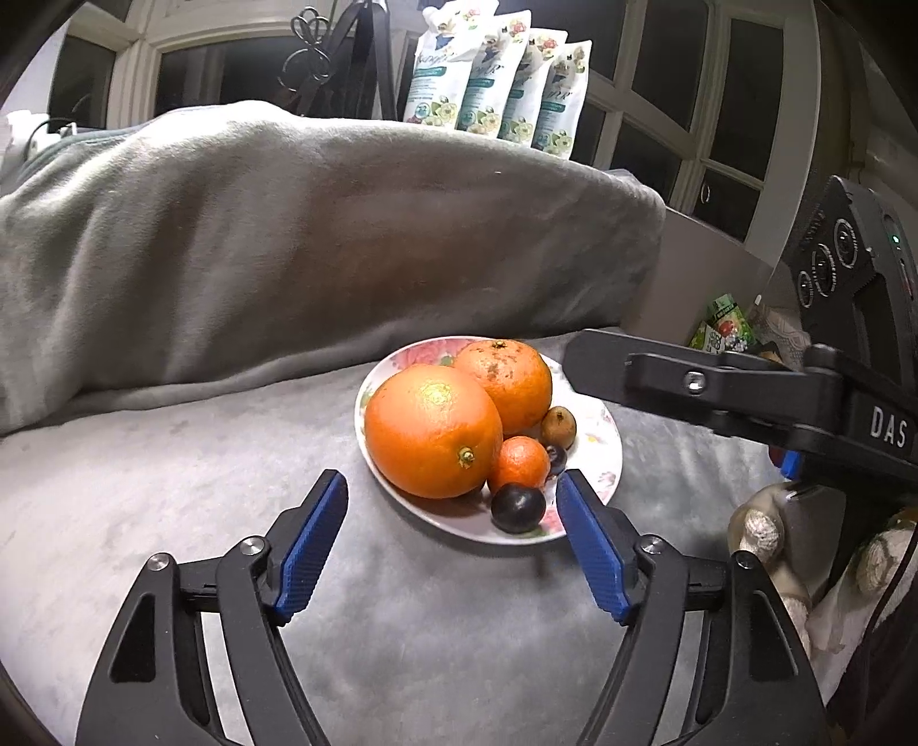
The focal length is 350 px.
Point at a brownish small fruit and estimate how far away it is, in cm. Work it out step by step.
Position in the image: (559, 426)
Opposite edges: (541, 422), (576, 431)
Size in the image = sqrt((576 - 541)^2 + (431 - 422)^2) = 36 px
Real size ≈ 2.5 cm
Distance = focal length * real size / size in the image = 350 * 2.5 / 36 = 24.3 cm
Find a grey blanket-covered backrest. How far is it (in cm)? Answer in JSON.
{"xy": [215, 249], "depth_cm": 18.4}
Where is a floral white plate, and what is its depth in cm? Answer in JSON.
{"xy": [463, 516], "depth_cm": 17.2}
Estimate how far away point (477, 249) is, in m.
0.282
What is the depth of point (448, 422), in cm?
14.3
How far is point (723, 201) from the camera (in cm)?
126.0
